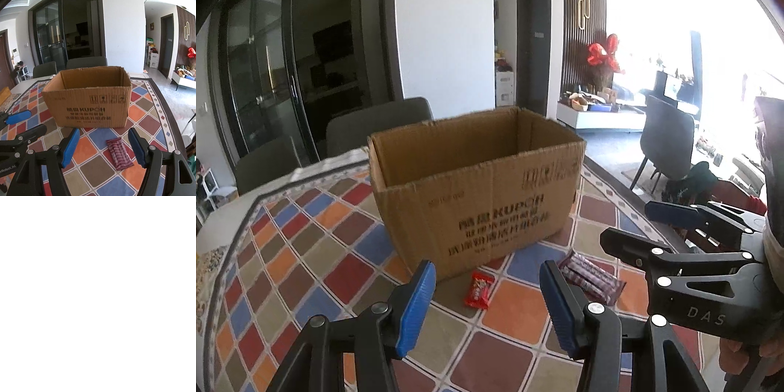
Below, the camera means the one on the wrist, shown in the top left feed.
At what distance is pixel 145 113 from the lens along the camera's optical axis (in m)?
0.315

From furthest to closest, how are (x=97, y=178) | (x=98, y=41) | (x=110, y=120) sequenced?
(x=98, y=41) > (x=110, y=120) > (x=97, y=178)

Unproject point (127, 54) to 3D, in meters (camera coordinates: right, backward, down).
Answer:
(0.437, -1.238, -0.658)

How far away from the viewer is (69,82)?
0.352 metres

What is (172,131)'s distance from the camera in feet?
0.745

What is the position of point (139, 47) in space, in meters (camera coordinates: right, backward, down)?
(0.589, -1.131, -0.760)

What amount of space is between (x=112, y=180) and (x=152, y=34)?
4438mm

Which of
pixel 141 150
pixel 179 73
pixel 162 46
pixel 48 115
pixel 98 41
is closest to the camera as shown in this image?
pixel 141 150

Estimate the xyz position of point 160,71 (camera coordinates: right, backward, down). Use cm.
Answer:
(220.4, -269.3, -99.2)

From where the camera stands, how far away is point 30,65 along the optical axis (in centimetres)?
163.1

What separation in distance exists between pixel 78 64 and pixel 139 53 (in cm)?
97.6

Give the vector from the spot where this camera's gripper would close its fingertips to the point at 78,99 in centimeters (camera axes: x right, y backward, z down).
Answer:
(-5.4, -8.9, -4.2)

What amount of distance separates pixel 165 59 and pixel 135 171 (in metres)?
3.435

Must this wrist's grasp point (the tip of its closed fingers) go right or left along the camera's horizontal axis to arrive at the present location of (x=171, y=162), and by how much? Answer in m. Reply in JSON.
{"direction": "right", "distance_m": 0.055}

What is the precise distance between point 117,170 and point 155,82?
7.901 ft

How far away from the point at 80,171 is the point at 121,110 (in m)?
0.192

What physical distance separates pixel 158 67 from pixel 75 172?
371.6 cm

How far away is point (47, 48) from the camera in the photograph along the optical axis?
149.0cm

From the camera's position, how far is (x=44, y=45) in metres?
1.449

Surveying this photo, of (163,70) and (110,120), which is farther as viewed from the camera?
(163,70)

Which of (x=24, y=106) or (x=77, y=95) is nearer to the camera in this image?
(x=77, y=95)

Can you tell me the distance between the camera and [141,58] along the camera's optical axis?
1.220 meters

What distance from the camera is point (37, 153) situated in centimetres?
6.3

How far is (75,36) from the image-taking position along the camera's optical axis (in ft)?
9.717

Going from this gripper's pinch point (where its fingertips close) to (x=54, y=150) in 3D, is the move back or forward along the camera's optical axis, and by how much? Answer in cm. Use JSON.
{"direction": "back", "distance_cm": 5.8}

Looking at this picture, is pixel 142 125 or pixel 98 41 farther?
pixel 98 41

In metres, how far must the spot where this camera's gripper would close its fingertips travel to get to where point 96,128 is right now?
0.172
